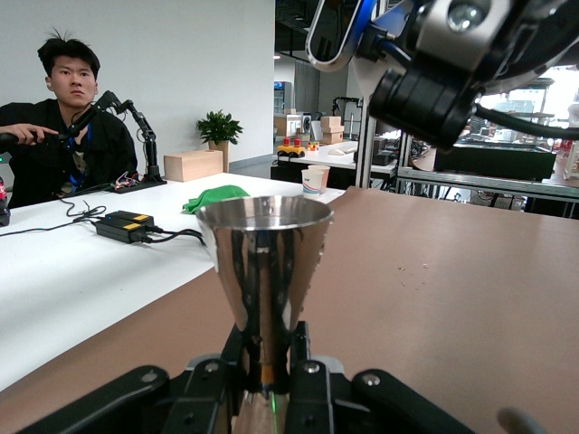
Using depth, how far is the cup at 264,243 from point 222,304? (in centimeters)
The direct distance between the cup at 264,243 and point 222,304 works out to 42.1 cm.

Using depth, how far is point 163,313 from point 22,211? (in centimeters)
The direct distance between point 163,313 and point 22,211 works out to 69.6 cm.

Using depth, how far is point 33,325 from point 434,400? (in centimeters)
The direct distance between point 33,325 and point 434,400 works out to 48.7 cm.

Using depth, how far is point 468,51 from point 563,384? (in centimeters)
The direct distance between point 468,51 and point 563,384 works out to 38.1 cm.

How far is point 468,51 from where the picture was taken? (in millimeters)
Seen from the camera, point 468,51 lies at a depth of 185 mm.

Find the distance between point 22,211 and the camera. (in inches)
Point 22,211 lies at roughly 35.5 in from the camera.

